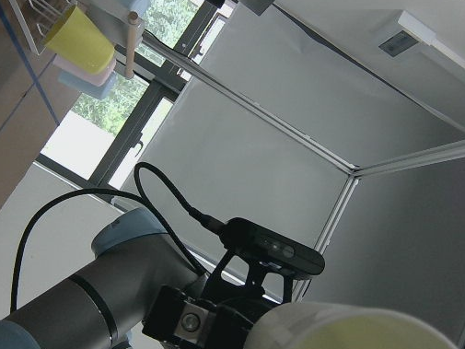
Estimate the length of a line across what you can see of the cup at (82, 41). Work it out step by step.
True size ~ 6.3 cm
Opposite edges: (66, 58), (97, 28)
Size in the image = sqrt((97 - 66)**2 + (58 - 28)**2) = 43 px
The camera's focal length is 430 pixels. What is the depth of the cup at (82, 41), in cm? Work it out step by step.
Distance = focal length * true size / size in the image = 430 * 6.3 / 43 = 63.0 cm
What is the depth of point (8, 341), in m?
0.38
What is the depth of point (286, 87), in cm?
285.6
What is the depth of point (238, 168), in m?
2.73
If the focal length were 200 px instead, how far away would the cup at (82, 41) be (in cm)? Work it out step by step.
Distance = focal length * true size / size in the image = 200 * 6.3 / 43 = 29.3 cm
